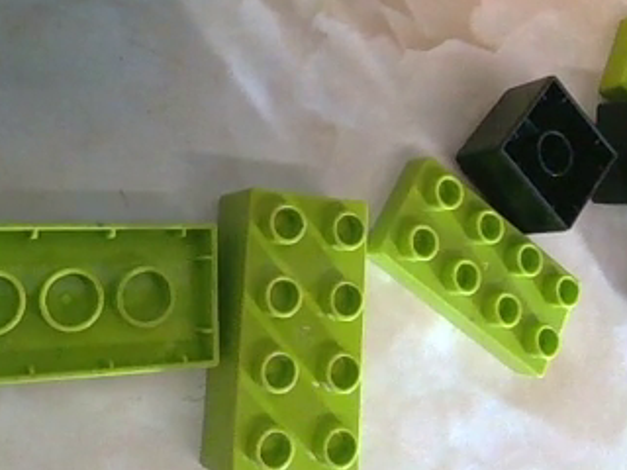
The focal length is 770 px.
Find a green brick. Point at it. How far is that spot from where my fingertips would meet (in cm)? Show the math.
Where the fingertips would meet: at (289, 405), depth ≈ 9.4 cm
Green brick: at (10, 302), depth ≈ 15.6 cm
Forward = object depth - fingertip depth = 15.6 - 9.4 = 6.2 cm
Right of the fingertips ≈ -5.6 cm
Down from the fingertips ≈ 0.2 cm
Total distance = √(forward² + right² + down²) = √(6.2² + (-5.6)² + 0.2²) = 8.4 cm
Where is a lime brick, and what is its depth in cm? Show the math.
Position in the image: (285, 386)
Opposite edges: (221, 335), (360, 340)
Span in the image = √((360 - 221)² + (340 - 335)²) = 139 px
Actual span ≈ 3.3 cm
Depth = focal length × actual span / span in the image = 770 × 3.3 / 139 = 18.3 cm
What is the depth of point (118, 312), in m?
0.165
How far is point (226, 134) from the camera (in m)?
0.196
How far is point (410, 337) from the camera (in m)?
0.208
